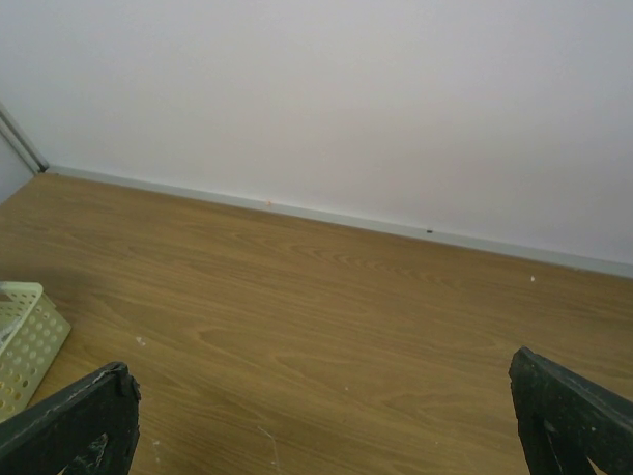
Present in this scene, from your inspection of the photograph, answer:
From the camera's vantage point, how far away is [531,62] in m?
0.392

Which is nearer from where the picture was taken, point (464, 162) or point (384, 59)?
point (384, 59)

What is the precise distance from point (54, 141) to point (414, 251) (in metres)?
0.720

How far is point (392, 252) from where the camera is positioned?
0.571 m

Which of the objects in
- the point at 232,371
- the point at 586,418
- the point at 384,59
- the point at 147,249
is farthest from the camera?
the point at 147,249

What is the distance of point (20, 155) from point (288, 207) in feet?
1.951

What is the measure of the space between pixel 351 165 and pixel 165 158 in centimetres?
34.3

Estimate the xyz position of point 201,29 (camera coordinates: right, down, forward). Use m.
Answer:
(-0.140, -0.254, 0.496)

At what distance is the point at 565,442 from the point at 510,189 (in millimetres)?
480

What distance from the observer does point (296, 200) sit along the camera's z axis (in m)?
0.668

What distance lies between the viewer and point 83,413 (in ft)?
0.245

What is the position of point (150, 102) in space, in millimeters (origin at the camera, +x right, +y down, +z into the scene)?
(-253, -206, 620)

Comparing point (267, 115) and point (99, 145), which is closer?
point (267, 115)

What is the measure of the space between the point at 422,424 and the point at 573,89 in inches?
14.57

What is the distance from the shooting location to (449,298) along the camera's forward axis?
20.06 inches

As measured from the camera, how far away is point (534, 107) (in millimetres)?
422

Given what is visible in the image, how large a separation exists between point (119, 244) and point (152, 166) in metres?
0.165

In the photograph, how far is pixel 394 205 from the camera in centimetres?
59.8

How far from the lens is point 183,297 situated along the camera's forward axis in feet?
1.854

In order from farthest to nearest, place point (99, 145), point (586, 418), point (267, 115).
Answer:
point (99, 145) > point (267, 115) > point (586, 418)

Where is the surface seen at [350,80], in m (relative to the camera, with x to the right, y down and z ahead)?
(0.040, -0.184, 0.476)

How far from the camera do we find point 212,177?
702 mm

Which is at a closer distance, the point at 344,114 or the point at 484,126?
the point at 484,126
